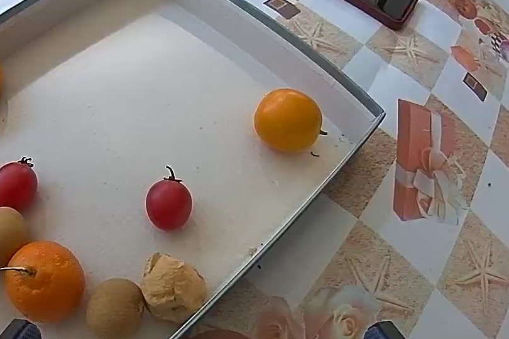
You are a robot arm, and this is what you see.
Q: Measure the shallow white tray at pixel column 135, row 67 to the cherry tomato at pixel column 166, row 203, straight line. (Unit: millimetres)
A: 101mm
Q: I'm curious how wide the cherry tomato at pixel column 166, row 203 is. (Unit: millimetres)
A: 22mm
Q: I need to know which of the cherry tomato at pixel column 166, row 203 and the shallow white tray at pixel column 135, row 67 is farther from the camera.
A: the shallow white tray
